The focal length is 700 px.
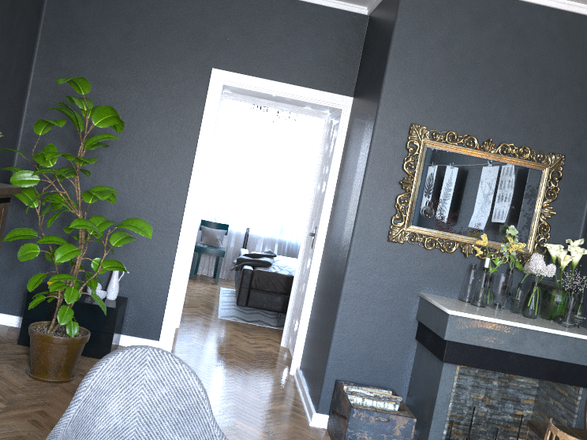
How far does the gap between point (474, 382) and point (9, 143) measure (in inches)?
147

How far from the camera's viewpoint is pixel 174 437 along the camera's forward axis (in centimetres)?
247

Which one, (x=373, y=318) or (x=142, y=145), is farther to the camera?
(x=142, y=145)

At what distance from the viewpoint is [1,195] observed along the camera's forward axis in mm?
3890

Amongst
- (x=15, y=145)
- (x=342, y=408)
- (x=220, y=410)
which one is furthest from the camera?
(x=15, y=145)

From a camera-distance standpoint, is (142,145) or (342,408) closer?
(342,408)

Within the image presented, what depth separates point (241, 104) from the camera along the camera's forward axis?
10.00 meters

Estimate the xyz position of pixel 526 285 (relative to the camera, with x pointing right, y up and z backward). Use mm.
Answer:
(1528, -431, -4626)

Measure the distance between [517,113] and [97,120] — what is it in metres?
2.68

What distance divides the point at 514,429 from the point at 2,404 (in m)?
3.16

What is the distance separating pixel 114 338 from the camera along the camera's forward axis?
5059 mm

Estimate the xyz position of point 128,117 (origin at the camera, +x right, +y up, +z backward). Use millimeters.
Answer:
(-1294, 806, -5435)

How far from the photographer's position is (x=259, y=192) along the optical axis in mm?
10105

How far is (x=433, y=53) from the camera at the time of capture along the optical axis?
4.48 m

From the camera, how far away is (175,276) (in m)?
5.51

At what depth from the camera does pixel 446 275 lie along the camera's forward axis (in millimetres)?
4571

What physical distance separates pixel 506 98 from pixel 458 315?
152 cm

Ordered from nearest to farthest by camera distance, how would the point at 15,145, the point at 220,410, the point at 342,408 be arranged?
the point at 342,408
the point at 220,410
the point at 15,145

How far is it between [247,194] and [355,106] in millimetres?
4859

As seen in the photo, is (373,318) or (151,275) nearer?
(373,318)

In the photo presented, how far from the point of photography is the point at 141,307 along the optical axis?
18.2 ft

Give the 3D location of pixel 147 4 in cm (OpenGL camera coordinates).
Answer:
(-114, 168, -540)

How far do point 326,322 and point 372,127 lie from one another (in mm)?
1376
